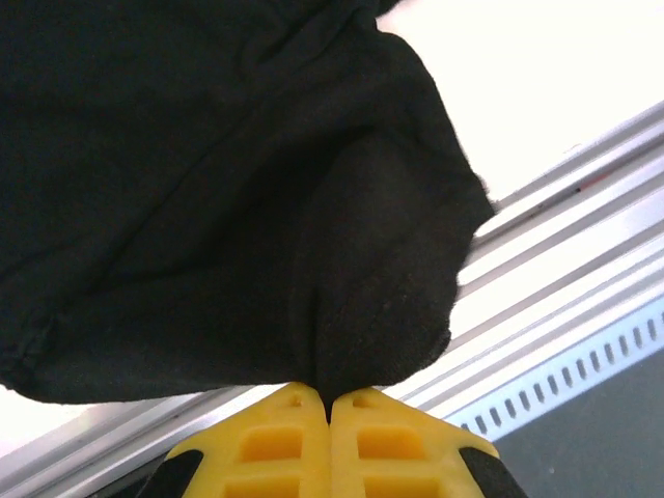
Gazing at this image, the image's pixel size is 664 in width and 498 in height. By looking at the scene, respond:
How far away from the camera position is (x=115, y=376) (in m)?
0.186

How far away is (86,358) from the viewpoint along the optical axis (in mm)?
183

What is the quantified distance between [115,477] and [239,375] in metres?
0.129

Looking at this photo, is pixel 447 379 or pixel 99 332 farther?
pixel 447 379

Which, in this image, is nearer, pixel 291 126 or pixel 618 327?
pixel 291 126

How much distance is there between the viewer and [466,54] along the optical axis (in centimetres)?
20.0

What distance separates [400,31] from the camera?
19.2 centimetres

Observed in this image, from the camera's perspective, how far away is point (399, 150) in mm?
194

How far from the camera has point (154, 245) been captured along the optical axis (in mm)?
192

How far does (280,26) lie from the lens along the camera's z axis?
6.91 inches

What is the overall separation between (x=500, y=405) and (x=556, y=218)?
5.05 inches

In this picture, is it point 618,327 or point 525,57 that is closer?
point 525,57

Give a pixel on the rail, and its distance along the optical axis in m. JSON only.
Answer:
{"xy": [581, 260], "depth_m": 0.244}

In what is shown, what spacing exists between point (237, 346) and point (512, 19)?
20.6 centimetres

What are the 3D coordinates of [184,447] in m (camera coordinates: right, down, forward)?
(-0.022, 0.031, 0.064)

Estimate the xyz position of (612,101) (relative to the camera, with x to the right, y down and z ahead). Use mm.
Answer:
(156, -81, 219)

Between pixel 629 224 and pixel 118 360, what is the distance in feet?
0.951

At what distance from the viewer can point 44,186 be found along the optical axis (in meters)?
0.177
